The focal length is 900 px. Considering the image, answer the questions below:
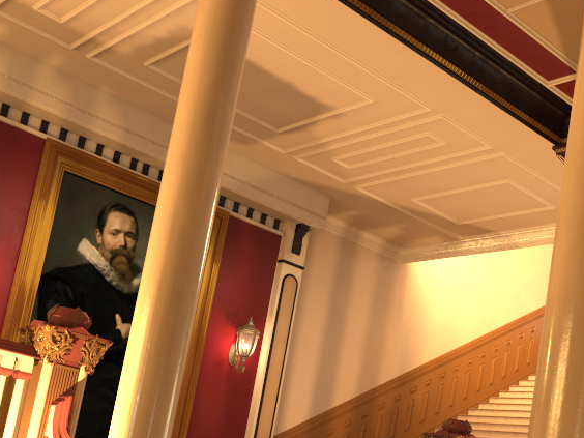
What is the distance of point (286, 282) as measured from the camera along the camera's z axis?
11954 mm

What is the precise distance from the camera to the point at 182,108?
5510 millimetres

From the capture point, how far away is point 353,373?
13.0 m

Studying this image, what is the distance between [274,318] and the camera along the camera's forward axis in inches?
463

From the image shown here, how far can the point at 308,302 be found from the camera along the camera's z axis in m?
12.6

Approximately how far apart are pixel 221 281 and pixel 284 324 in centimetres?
109

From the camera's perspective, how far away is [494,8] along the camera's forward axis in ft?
23.8

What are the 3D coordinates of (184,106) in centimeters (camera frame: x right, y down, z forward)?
(-64, -65, 551)

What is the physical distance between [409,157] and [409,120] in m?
0.98

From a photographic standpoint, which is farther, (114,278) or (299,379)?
(299,379)

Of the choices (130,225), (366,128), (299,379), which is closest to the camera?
(366,128)

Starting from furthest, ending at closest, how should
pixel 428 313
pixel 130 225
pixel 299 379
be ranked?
pixel 428 313
pixel 299 379
pixel 130 225

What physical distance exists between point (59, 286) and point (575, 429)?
8400mm

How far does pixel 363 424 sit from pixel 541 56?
686 centimetres

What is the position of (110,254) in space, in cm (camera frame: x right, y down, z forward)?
(-208, 41, 1043)

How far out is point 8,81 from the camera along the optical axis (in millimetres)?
9567

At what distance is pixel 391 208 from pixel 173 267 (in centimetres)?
742

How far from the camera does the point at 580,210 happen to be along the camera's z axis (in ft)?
8.09

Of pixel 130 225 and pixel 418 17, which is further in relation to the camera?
pixel 130 225

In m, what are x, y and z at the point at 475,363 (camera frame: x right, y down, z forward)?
(3.11, 2.41, 14.83)

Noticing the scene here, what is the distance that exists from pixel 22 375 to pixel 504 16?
4481 millimetres

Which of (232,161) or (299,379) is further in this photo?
(299,379)

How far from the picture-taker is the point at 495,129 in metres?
9.51
